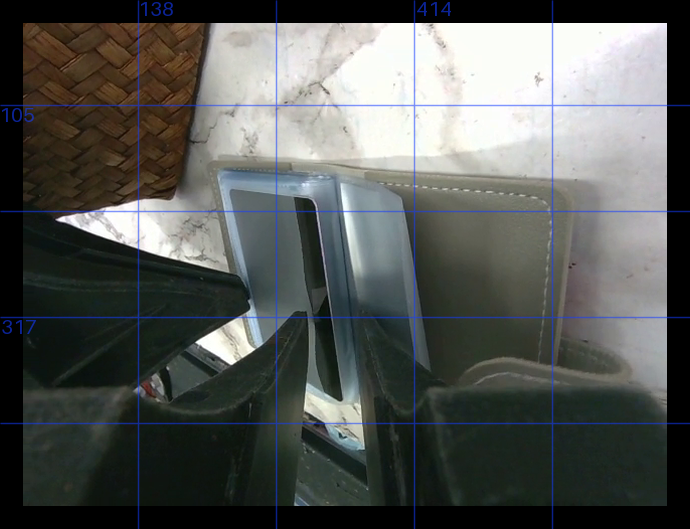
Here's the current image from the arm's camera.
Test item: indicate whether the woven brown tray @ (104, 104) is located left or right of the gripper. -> Pretty sure it's left.
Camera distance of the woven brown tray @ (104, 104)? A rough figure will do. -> The depth is 16 cm.
